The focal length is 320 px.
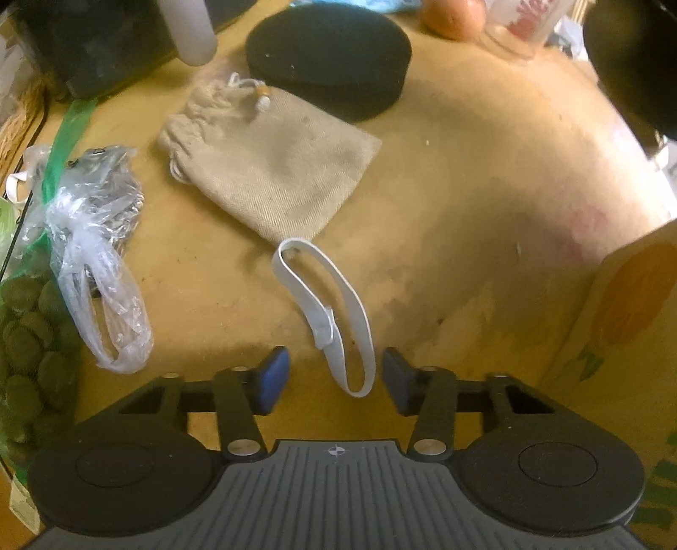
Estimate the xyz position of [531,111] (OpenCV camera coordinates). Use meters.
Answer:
(0.191, -0.165, 0.230)

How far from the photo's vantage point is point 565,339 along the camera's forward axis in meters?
0.175

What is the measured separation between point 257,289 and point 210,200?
0.215ft

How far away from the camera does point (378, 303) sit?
17.3 centimetres

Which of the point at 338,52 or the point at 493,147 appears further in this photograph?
the point at 493,147

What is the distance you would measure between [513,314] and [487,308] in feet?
0.066

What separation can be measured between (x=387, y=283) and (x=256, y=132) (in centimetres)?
11.9

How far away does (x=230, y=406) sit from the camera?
75 mm

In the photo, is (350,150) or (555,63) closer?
(350,150)

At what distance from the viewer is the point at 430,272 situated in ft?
0.588

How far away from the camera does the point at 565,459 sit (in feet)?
0.143

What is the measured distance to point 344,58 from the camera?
17.0 cm

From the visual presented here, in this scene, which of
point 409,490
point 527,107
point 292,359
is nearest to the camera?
point 409,490

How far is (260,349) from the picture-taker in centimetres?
16.2

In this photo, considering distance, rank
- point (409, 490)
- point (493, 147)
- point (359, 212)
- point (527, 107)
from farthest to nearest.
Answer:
point (527, 107) > point (493, 147) > point (359, 212) > point (409, 490)

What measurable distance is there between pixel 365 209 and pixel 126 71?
9.80 inches

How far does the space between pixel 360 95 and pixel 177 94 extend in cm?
15.3

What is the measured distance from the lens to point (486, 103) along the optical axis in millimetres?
224

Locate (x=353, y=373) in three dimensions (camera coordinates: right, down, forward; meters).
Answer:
(0.009, 0.049, 0.162)

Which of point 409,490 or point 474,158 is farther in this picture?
point 474,158

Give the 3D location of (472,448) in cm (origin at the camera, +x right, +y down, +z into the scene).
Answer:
(2.8, 3.5, 5.4)

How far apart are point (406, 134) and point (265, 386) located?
189mm

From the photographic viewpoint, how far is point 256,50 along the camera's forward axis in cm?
16.9
